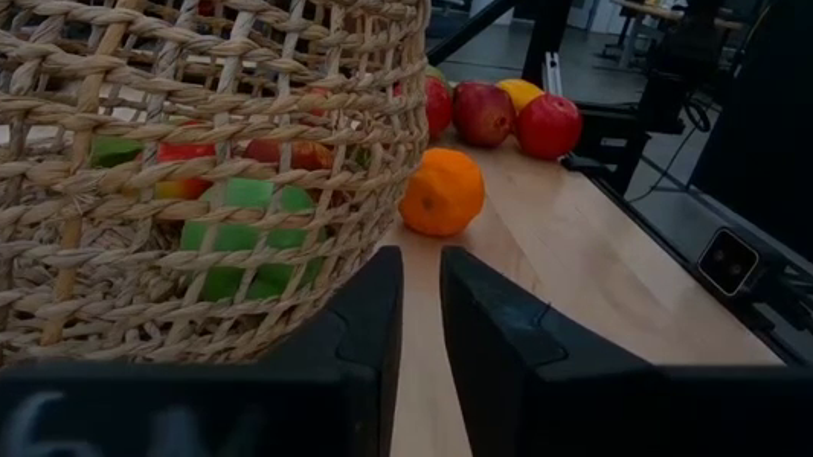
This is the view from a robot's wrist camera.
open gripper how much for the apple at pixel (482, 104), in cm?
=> 7.8 centimetres
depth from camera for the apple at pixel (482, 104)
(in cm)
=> 62.9 centimetres
